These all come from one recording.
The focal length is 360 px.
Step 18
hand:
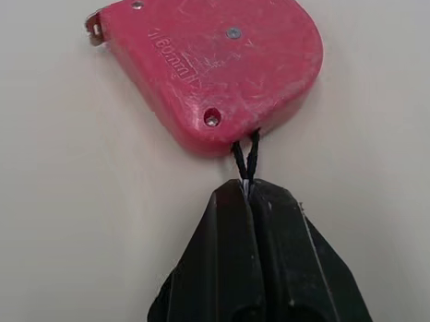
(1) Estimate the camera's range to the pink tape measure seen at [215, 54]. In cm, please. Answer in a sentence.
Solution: That's 9.9 centimeters.
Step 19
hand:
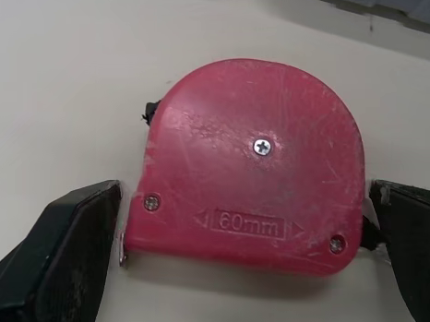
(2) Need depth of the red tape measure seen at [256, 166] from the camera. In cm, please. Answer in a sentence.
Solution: Its depth is about 8.4 centimeters.
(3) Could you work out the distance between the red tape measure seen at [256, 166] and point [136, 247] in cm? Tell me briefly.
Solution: Close to 3.3 centimeters.
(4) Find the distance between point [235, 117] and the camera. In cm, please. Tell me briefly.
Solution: Depth: 8.8 centimeters.
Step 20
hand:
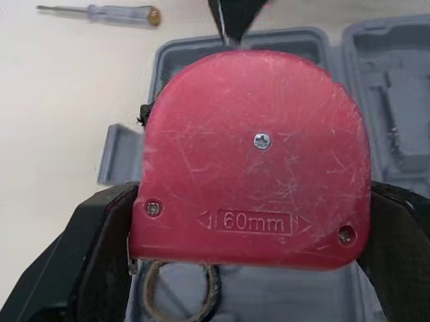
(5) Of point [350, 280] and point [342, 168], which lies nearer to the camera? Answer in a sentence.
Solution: Pretty sure it's point [342, 168].
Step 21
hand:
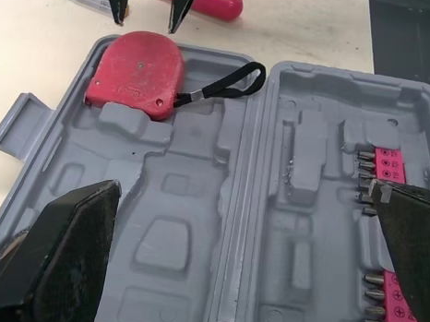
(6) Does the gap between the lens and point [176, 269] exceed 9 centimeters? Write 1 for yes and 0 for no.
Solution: 1
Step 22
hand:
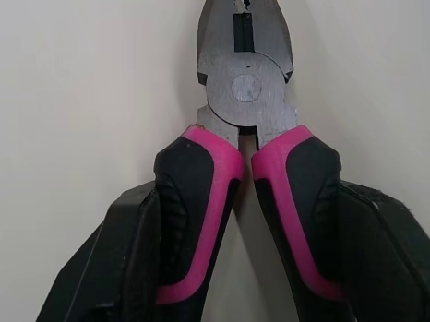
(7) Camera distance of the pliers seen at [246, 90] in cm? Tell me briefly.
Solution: 9.7 centimeters from the camera.
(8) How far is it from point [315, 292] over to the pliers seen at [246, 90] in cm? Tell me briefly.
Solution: approx 5.3 centimeters
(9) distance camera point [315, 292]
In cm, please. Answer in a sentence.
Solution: I'd estimate 8.0 centimeters.
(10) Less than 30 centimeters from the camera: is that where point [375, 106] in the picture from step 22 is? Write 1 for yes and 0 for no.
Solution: 1
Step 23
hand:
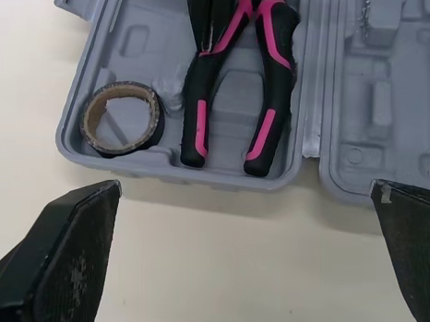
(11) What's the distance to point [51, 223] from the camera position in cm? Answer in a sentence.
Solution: I'd estimate 6.9 centimeters.
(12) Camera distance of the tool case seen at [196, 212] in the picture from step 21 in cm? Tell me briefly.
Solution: Maybe 20.3 centimeters.
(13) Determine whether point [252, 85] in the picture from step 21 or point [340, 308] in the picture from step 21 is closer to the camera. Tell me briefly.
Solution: Point [340, 308] in the picture from step 21, I think.
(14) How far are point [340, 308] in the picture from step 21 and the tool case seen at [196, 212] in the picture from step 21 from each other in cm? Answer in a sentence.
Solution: That's roughly 8.8 centimeters.
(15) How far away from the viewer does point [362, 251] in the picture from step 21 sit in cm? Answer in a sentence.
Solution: I'd estimate 18.6 centimeters.
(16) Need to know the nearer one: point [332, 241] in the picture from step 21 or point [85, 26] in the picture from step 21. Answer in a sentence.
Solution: I'd say point [332, 241] in the picture from step 21.
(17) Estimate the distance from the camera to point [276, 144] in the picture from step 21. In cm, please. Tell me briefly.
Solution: About 21.8 centimeters.
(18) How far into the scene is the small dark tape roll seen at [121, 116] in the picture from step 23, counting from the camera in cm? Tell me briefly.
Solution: Maybe 19.2 centimeters.
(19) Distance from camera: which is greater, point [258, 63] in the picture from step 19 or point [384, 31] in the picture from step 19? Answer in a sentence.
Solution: Point [384, 31] in the picture from step 19 is the farther one.
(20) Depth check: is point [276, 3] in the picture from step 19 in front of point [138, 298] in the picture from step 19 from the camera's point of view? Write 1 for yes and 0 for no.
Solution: 0
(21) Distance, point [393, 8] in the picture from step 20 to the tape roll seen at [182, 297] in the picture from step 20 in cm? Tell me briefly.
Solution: Roughly 25.0 centimeters in a straight line.
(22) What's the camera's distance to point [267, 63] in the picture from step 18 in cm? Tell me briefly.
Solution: Close to 9.9 centimeters.
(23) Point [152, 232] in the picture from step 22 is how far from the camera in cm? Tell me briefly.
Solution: Estimated at 8.4 centimeters.
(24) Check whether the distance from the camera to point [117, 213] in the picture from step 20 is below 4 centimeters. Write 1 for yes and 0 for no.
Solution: 0
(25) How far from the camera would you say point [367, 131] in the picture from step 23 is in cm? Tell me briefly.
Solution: Close to 17.7 centimeters.
